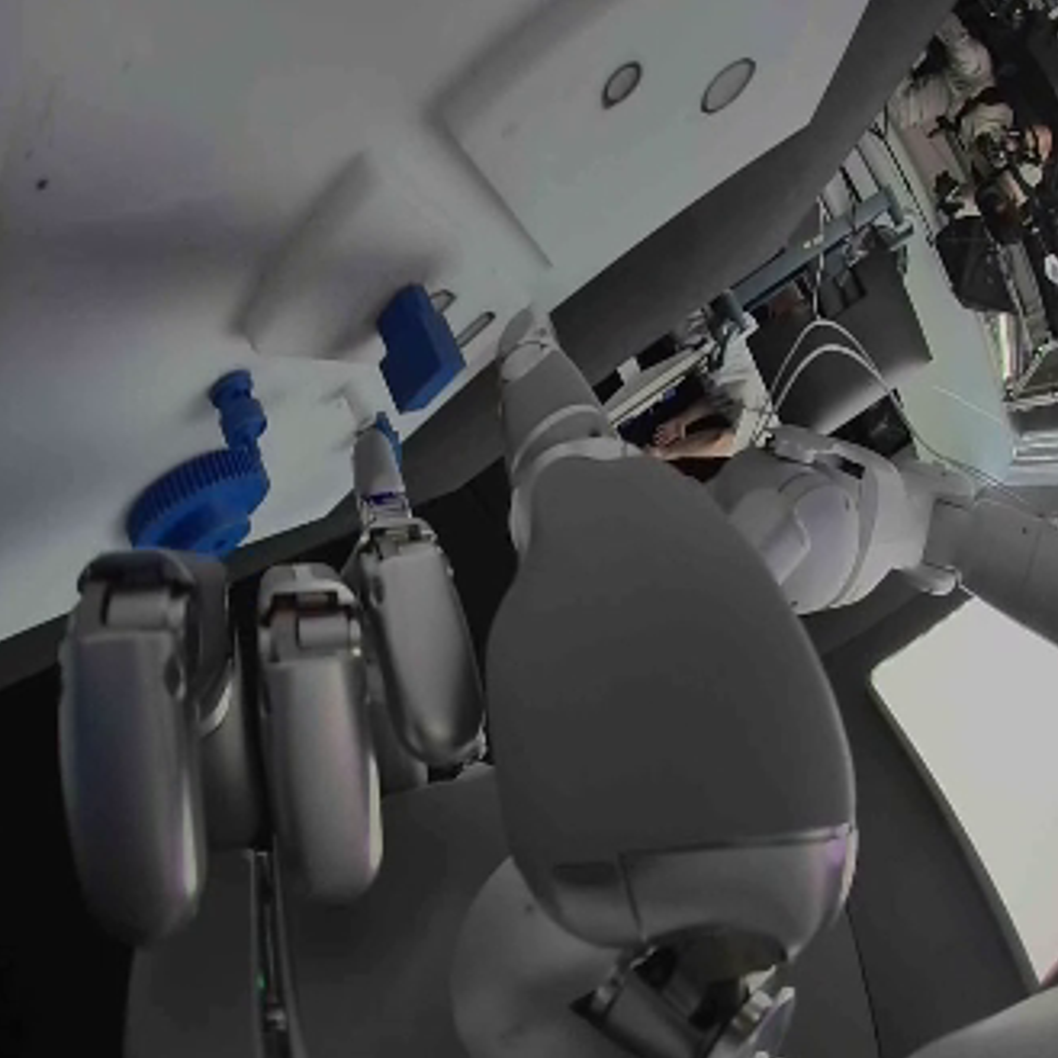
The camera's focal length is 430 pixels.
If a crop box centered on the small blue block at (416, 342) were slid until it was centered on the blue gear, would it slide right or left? left
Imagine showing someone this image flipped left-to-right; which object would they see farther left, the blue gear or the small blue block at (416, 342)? the small blue block
